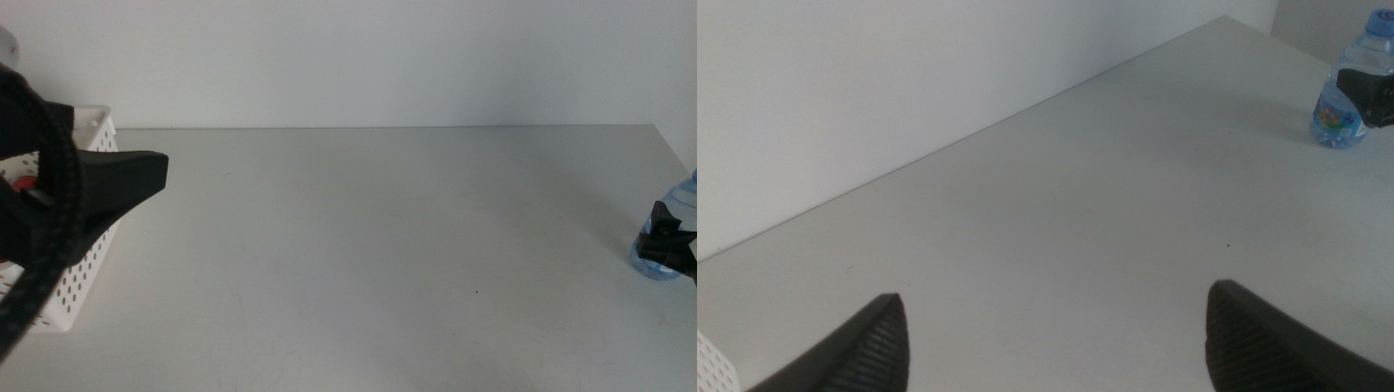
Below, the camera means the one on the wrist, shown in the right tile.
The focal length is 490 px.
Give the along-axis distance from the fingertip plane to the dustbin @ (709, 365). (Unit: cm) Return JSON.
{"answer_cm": 24.1}
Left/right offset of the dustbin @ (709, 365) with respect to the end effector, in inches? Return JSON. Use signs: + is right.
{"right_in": -11.4}
